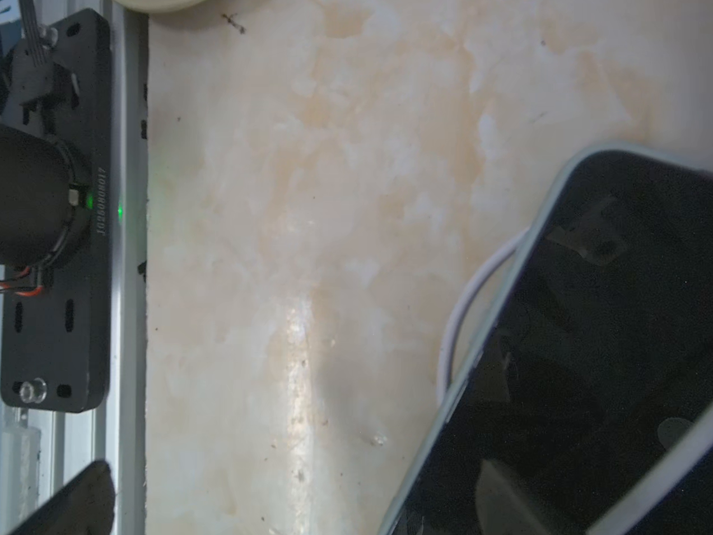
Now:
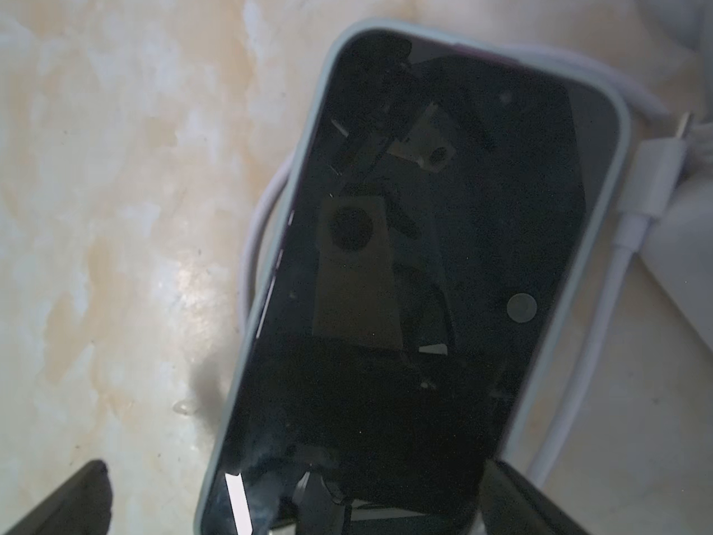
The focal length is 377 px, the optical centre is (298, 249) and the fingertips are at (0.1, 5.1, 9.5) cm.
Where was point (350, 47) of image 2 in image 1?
[588, 162]
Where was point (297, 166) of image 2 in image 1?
[525, 254]
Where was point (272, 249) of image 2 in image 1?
[487, 321]
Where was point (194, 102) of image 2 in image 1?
[424, 187]
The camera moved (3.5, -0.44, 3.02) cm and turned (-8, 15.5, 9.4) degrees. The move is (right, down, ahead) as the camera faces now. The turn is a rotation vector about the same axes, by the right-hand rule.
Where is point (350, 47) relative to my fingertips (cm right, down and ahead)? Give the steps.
Same point in image 1: (588, 162)
Lens distortion: small
Without the rotation = (588, 162) rotated by (8, -15.5, -9.4) degrees = (441, 87)
Parallax in x = 441 − 350 = 91 px
Pixels from centre = 441 − 298 = 143 px
Depth = (focal length × move right − pixels from centre × move ahead) ÷ parallax = (377 × 3.5 − 143 × 3.02) ÷ 91 = (1319.5 − 431.86) ÷ 91 = 887.64 ÷ 91 = 9.8 cm
Right of the camera ≈ 1.3 cm
Down from the camera ≈ -4.9 cm
From the fingertips = (right, down, depth) − fingertips = (1.3, -4.9, 9.8) − (0.1, 5.1, 9.5) = (1.2, -10.0, 0.3) cm
Between the fingers? no
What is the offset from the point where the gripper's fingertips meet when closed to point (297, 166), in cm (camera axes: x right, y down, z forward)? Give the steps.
Same point in image 1: (525, 254)
Lens distortion: small
Without the rotation = (525, 254) rotated by (8, -15.5, -9.4) degrees = (399, 178)
Parallax in x = 399 − 297 = 102 px
Pixels from centre = 399 − 298 = 101 px
Depth = (focal length × move right − pixels from centre × move ahead) ÷ parallax = (377 × 3.5 − 101 × 3.02) ÷ 102 = (1319.5 − 305.02) ÷ 102 = 1014.48 ÷ 102 = 9.9 cm
Right of the camera = (x − centre x) × depth ÷ focal length = (297 − 298) × 9.9 ÷ 377 = 0.0 cm
Down from the camera = (y − centre y) × depth ÷ focal length = (166 − 249) × 9.9 ÷ 377 = -2.2 cm
From the fingertips = (right, down, depth) − fingertips = (0.0, -2.2, 9.9) − (0.1, 5.1, 9.5) = (-0.1, -7.3, 0.4) cm
Between the fingers? no
